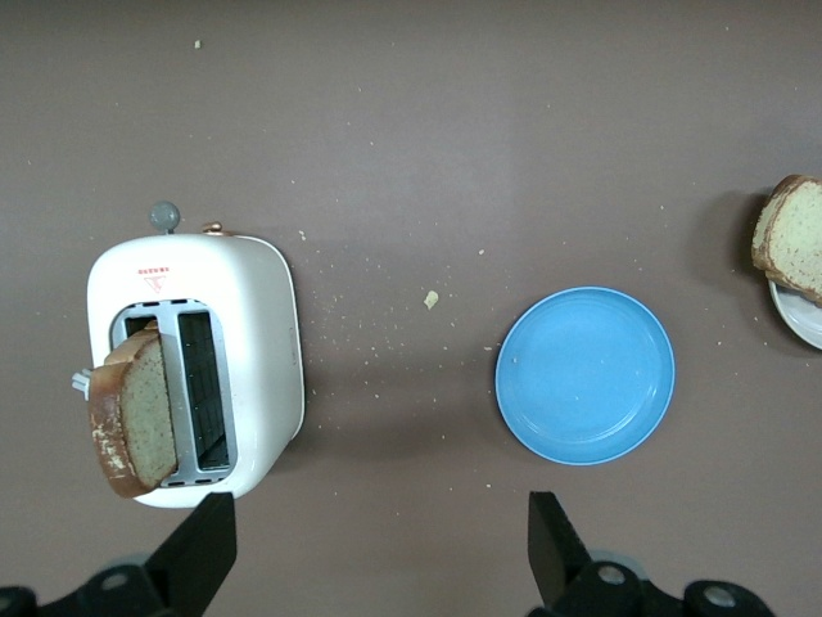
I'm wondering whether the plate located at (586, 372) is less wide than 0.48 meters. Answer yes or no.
yes
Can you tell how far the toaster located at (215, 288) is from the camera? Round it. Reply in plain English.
The camera is 0.38 meters from the toaster located at (215, 288).
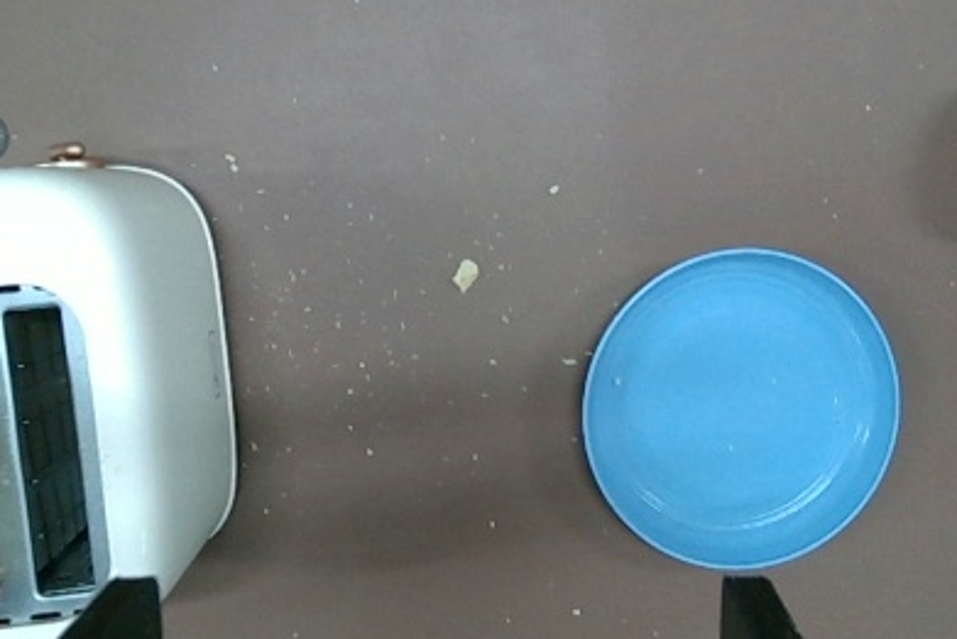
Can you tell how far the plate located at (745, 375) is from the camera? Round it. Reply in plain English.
The camera is 0.59 meters from the plate located at (745, 375).
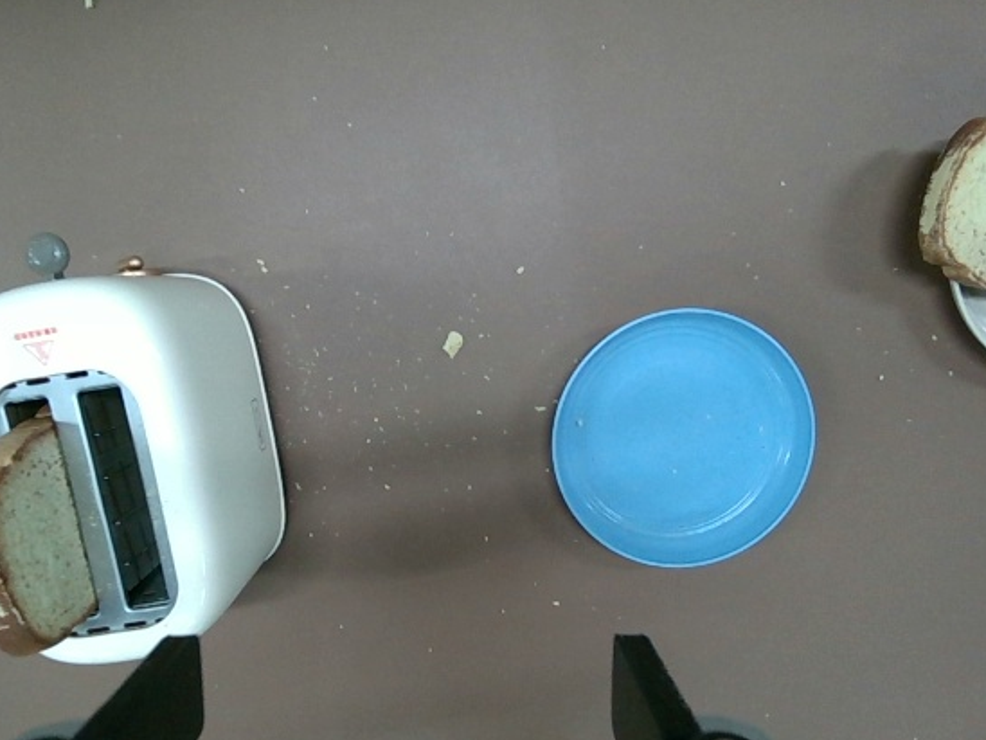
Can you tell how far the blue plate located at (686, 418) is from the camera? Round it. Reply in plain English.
The camera is 0.53 meters from the blue plate located at (686, 418).
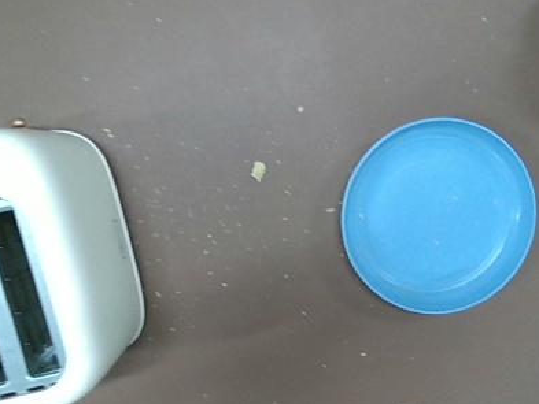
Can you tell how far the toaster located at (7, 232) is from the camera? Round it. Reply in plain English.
The camera is 0.40 meters from the toaster located at (7, 232).
